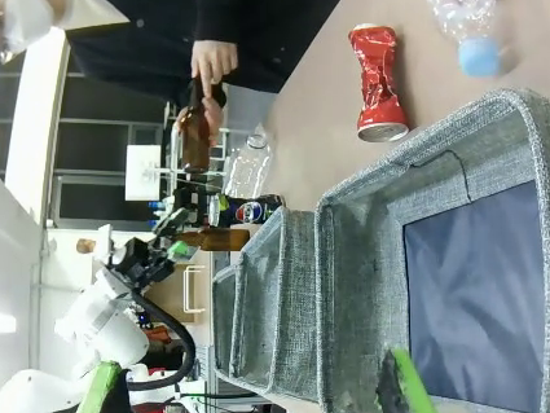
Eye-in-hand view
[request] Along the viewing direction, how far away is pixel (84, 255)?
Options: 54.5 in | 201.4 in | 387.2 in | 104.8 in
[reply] 201.4 in
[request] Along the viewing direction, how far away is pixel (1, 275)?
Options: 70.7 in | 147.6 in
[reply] 147.6 in
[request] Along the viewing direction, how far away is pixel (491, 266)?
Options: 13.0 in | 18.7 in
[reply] 13.0 in
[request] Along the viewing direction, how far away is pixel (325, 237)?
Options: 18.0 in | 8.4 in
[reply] 18.0 in
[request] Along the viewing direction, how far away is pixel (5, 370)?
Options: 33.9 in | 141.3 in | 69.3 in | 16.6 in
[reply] 141.3 in
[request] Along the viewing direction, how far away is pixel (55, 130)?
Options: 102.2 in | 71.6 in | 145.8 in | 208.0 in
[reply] 208.0 in
